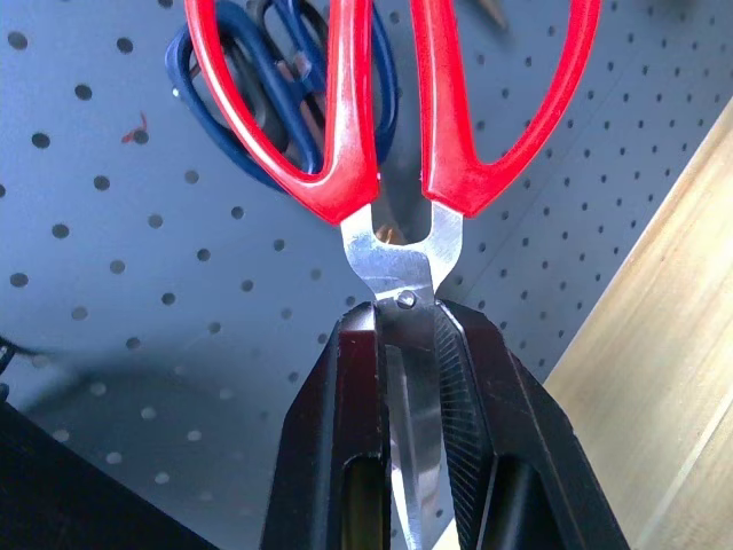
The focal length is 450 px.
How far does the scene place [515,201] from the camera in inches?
10.45

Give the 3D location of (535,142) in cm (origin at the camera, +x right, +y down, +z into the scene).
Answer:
(4.0, -3.2, 10.1)

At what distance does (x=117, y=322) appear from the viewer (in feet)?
0.610

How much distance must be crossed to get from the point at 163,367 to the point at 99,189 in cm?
8.0

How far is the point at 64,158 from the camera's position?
16.5cm

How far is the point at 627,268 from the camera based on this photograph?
312 millimetres

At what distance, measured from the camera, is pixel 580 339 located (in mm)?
308

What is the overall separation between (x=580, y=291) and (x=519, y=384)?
26.7cm

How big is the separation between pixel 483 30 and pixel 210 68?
188 millimetres

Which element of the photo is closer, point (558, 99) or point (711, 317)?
point (558, 99)

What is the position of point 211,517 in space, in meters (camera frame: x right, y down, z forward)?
(-0.076, 0.119, 0.228)

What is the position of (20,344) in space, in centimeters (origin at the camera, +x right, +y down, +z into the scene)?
(-13.2, 2.3, 17.3)

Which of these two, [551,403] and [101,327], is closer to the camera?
[551,403]

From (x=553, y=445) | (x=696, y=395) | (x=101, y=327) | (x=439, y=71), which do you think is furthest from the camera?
(x=696, y=395)

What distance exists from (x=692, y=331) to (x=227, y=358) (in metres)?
0.262

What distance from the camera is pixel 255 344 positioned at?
0.705ft

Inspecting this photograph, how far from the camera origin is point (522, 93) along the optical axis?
25.0 centimetres

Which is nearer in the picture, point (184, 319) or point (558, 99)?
point (558, 99)

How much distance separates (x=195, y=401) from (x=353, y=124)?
0.166 metres

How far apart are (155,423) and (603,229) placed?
295mm

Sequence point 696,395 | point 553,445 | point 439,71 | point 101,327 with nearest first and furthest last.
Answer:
point 553,445 < point 439,71 < point 101,327 < point 696,395

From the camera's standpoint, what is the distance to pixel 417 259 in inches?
3.87

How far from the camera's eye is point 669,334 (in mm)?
267
